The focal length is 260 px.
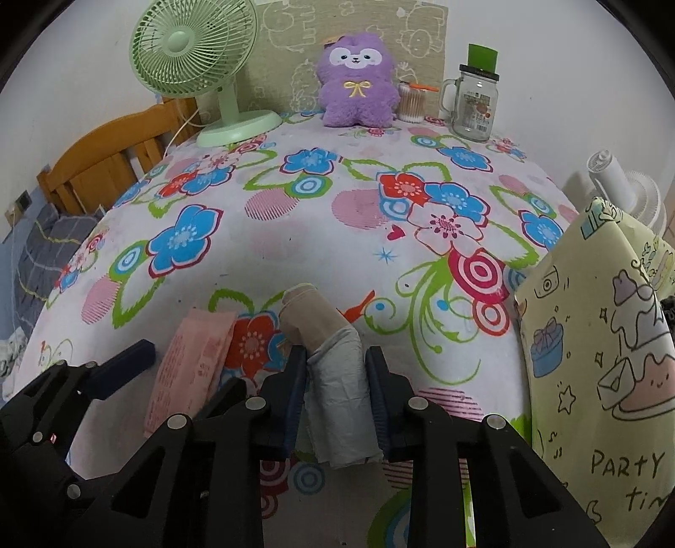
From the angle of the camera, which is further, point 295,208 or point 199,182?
point 199,182

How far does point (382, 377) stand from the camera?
0.308 ft

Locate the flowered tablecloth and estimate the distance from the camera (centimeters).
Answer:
[295,236], 19.9 centimeters

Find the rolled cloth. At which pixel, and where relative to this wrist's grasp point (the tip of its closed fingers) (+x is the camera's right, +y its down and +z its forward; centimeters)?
(333,363), offset (-0.2, -0.4, -1.9)

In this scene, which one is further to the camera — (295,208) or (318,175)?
(318,175)

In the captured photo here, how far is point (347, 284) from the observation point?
0.550 ft

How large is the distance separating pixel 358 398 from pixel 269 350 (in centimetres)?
6.2

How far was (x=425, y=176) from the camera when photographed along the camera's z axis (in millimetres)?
258

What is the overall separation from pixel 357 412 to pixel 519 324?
0.123 metres

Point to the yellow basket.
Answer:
(599, 358)

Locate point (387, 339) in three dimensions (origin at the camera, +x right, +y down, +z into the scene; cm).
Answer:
(2.9, 2.9, 14.2)

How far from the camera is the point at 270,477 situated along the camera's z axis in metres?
0.098

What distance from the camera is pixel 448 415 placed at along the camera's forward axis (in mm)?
69

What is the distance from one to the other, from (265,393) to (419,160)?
1.016 ft

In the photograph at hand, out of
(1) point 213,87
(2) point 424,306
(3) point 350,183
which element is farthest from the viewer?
(1) point 213,87

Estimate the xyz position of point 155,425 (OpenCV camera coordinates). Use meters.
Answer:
(-0.100, 0.076, 0.104)

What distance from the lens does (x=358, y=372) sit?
0.107 meters

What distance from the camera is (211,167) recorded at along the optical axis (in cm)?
30.6

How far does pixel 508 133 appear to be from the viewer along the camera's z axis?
0.428 meters

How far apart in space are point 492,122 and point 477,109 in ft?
0.126
